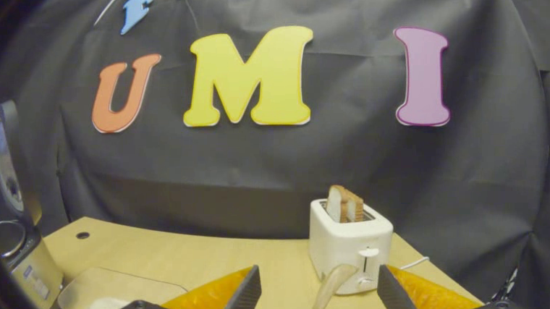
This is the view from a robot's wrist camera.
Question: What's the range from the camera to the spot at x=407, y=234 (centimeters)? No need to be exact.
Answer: 57 centimeters from the camera.

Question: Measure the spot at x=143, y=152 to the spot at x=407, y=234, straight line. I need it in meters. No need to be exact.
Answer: It comes to 0.85 meters.

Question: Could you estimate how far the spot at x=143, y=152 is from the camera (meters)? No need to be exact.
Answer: Around 0.67 meters.

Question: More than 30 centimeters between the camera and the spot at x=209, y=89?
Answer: Yep.

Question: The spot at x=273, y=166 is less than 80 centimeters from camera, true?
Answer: Yep.

